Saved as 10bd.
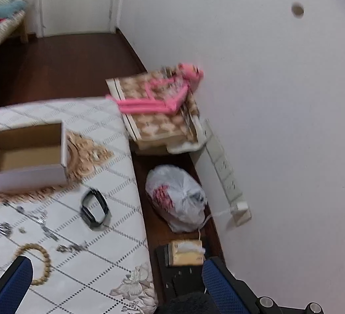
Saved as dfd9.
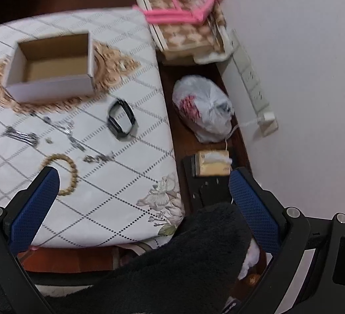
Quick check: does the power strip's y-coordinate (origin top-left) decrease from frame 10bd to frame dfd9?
yes
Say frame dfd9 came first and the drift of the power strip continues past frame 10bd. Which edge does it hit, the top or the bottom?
the bottom
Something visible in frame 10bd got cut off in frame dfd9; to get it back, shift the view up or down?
up
